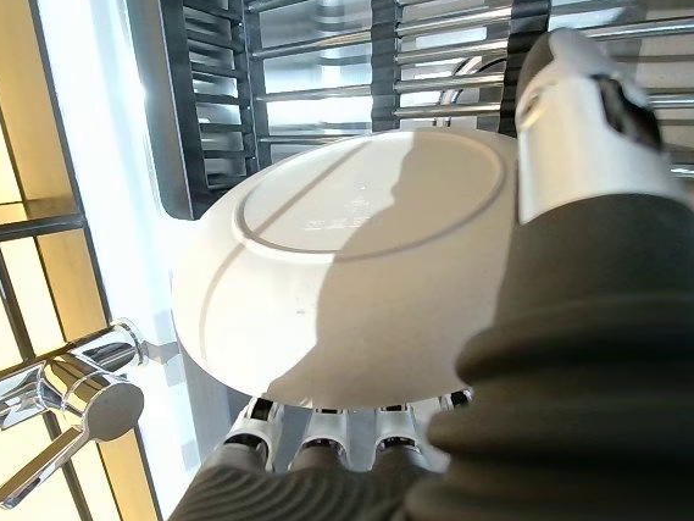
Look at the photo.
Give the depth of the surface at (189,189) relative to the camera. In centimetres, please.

27.0 cm

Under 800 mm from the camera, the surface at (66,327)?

yes

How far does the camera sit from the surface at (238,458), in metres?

0.081 m

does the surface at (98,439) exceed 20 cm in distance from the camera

yes

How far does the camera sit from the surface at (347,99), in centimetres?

26.7 cm

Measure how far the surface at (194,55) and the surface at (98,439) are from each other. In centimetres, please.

26.2 cm

